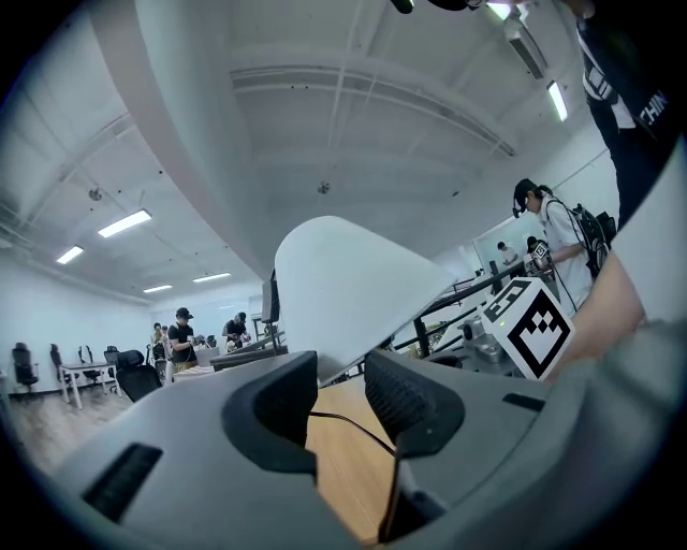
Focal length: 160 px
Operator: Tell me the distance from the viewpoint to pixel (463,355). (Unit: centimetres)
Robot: 15.0
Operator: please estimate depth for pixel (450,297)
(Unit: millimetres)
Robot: 1412
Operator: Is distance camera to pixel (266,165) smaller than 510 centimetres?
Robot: yes
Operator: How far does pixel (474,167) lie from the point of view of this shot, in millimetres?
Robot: 3212
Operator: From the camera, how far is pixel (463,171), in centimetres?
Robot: 335.3
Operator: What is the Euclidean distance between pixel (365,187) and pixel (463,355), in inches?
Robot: 154.7
